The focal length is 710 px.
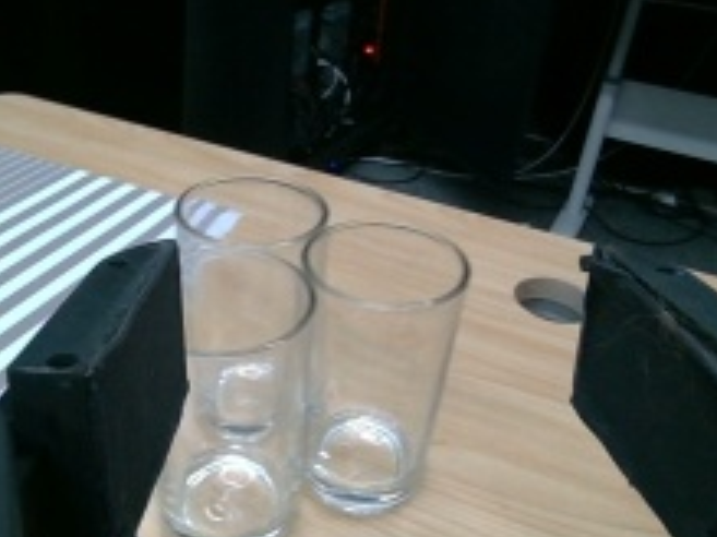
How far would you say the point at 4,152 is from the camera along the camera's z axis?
1.849 ft

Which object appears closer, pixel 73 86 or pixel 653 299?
pixel 653 299

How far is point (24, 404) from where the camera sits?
0.069m

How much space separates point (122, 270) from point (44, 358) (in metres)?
0.023

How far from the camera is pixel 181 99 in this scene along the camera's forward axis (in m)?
1.505

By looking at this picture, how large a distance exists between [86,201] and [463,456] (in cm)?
33.0

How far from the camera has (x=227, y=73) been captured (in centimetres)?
161.5

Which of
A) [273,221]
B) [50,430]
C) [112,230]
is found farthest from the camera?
[112,230]

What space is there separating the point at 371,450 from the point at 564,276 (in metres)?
0.243

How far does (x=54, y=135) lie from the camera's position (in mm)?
600

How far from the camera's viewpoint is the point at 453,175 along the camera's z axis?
6.796 ft

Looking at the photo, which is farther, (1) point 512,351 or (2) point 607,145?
(2) point 607,145

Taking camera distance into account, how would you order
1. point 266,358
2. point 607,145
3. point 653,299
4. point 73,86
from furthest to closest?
point 607,145 > point 73,86 > point 266,358 > point 653,299

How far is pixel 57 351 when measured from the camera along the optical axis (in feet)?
0.237

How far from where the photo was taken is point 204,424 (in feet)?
0.755

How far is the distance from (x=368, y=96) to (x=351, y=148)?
17.6cm

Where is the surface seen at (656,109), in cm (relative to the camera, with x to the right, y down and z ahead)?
(70.4, -37.7, 172.3)

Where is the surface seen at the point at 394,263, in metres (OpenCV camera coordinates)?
(0.014, -0.002, 0.295)

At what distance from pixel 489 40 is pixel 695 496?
1.731 meters

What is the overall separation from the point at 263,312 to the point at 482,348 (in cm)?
17.2

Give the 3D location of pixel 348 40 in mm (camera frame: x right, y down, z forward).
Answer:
(-30, -633, 1979)

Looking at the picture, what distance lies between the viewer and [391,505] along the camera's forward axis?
30.3 cm
